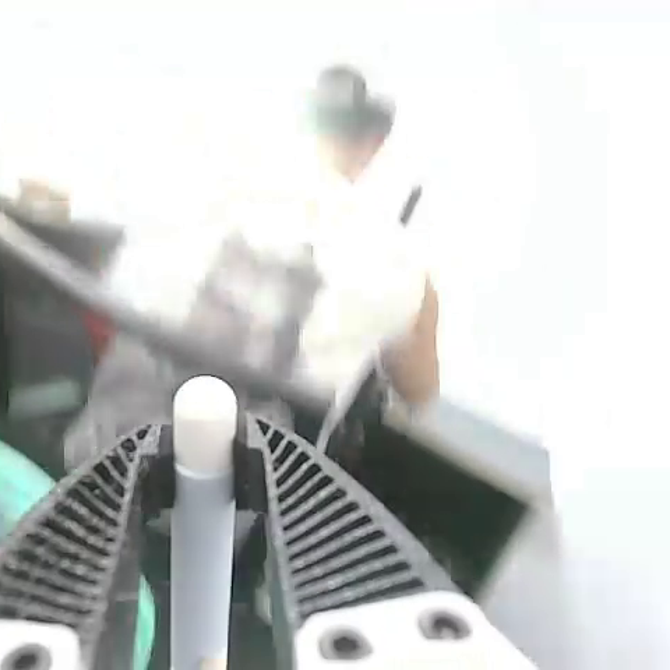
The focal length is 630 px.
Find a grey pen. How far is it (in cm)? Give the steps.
Location: (203, 529)
Opposite edges: (170, 522), (235, 523)
Size in pixels = √((235 - 170)² + (523 - 522)²) = 65 px
Actual size ≈ 1.4 cm
Depth = focal length · actual size / size in pixels = 630 · 1.4 / 65 = 13.6 cm
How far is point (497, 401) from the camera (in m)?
1.42
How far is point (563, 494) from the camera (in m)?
1.33
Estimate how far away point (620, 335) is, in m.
1.30
